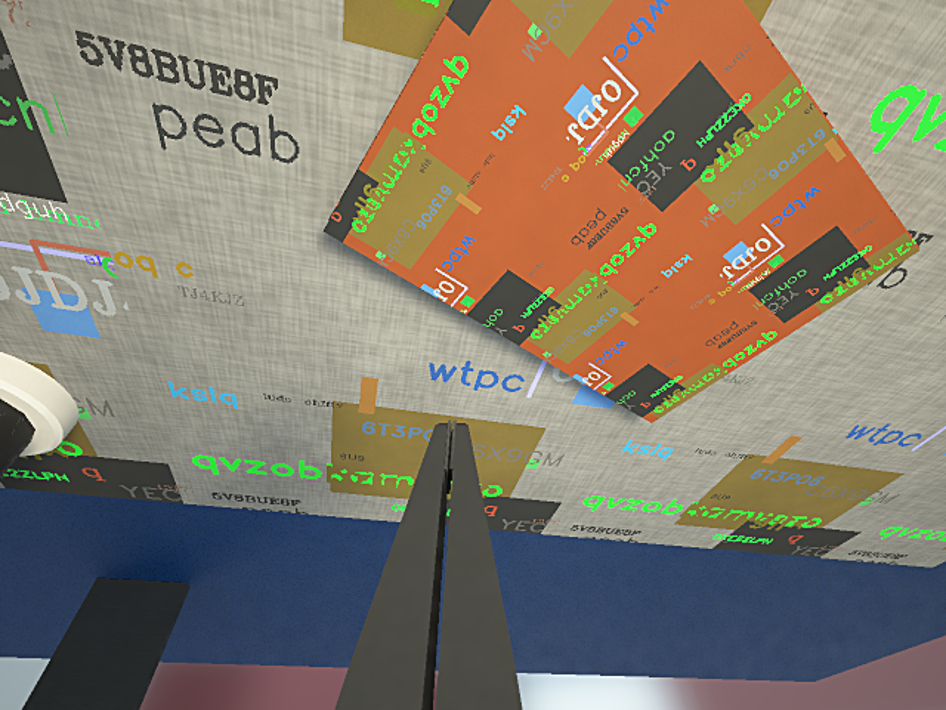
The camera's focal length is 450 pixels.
sideways offset of the point at x=56, y=213 from fingertips: 19.8 centimetres left
the point at x=186, y=420 L-R distance from jaws: 20.2 centimetres left
jaw tips to the point at x=294, y=148 forward along the tool axis: 12.9 centimetres
lens-to-book distance: 20.3 centimetres
the book left/right from fingers: 6.9 centimetres right
tool tip to the point at x=56, y=213 along axis: 12.3 centimetres
tool tip to the point at x=186, y=420 along axis: 12.4 centimetres
